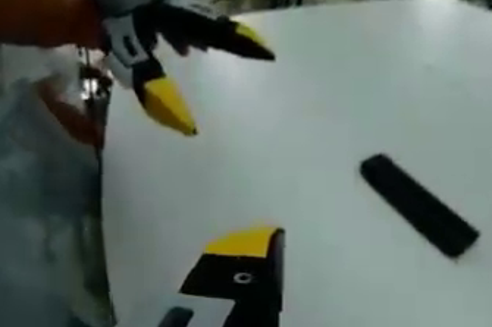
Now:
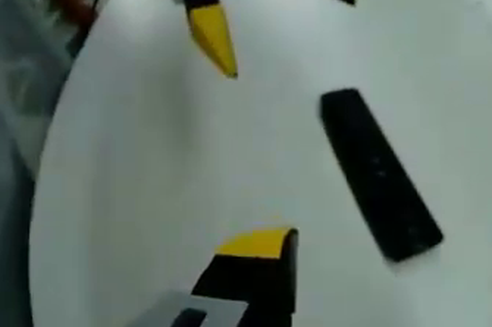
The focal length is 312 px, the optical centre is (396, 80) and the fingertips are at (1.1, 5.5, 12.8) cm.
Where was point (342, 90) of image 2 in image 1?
[368, 154]
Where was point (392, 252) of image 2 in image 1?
[447, 250]
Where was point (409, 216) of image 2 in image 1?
[438, 220]
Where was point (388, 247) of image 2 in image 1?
[442, 246]
